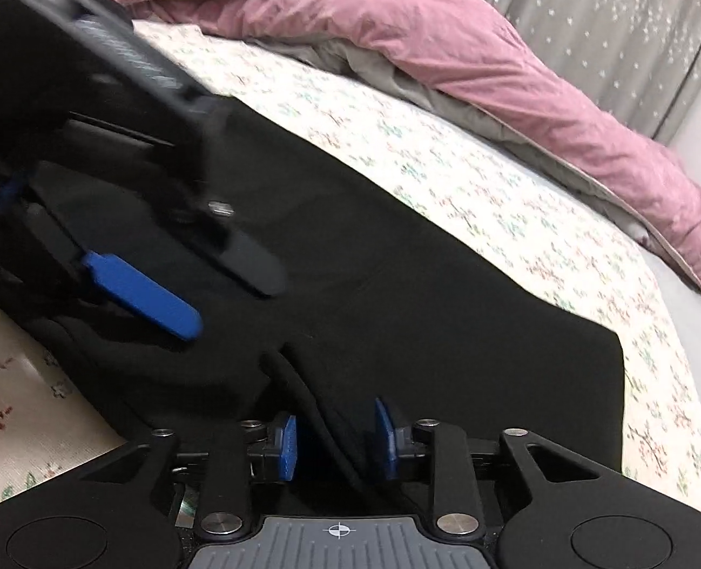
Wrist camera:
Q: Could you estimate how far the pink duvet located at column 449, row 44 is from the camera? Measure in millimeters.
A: 640 millimeters.
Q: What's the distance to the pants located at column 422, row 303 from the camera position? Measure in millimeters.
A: 207 millimeters.
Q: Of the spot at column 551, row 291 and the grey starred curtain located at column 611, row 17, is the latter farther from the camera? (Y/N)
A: Y.
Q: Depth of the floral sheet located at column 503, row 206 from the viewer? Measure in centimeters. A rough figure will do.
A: 45 centimeters.
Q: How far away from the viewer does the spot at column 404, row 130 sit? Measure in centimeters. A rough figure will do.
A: 53 centimeters.
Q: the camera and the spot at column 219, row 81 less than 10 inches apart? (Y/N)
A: N.
